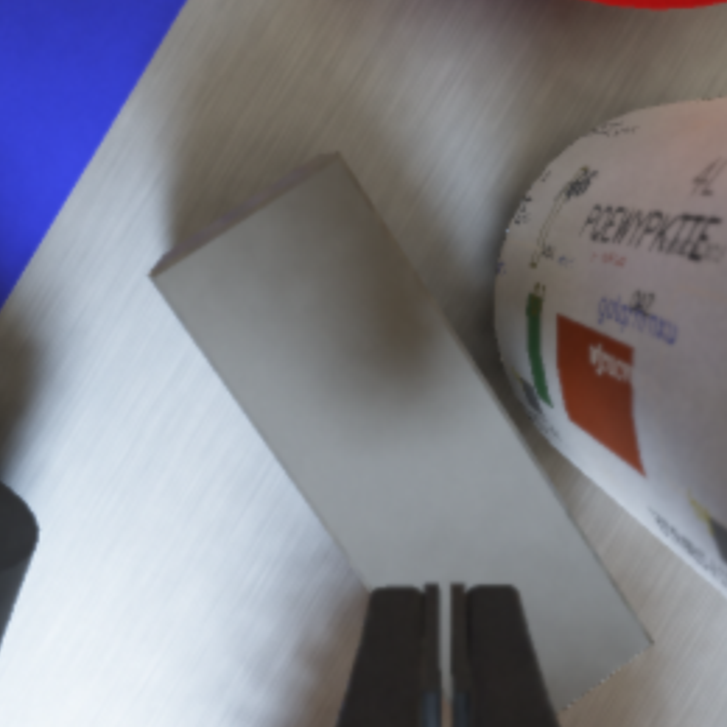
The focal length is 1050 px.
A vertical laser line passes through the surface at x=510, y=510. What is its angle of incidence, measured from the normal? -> 0 deg
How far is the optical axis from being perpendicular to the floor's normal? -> 77 deg
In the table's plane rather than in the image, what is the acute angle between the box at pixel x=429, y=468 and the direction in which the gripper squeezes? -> 58 deg
